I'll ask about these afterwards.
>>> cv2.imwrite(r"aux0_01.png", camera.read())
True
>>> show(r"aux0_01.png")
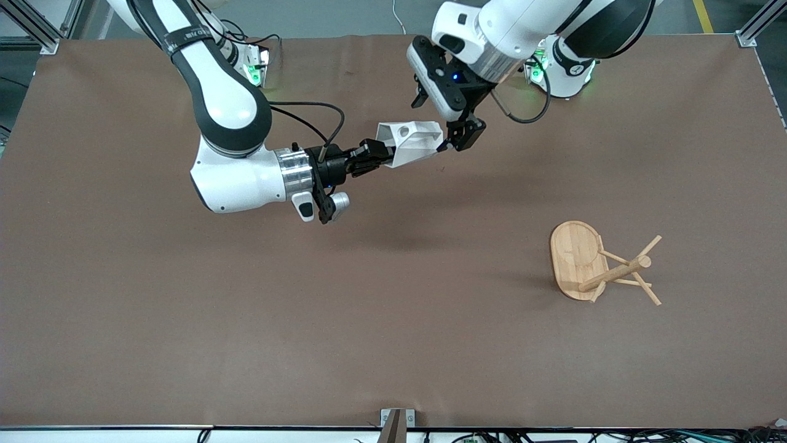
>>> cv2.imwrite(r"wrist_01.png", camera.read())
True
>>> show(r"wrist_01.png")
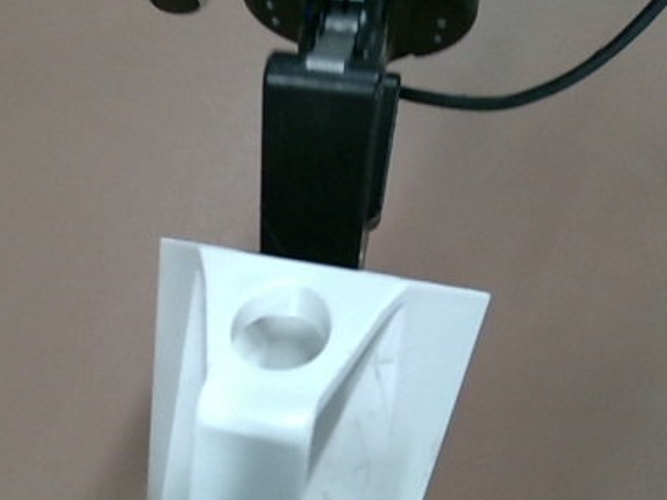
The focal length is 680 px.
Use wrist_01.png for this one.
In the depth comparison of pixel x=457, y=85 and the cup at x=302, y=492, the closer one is the cup at x=302, y=492.
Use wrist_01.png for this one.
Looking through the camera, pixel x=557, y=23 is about 77cm away.
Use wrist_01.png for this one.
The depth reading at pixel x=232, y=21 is 69cm.
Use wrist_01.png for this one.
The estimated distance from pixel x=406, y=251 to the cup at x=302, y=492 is 49cm.
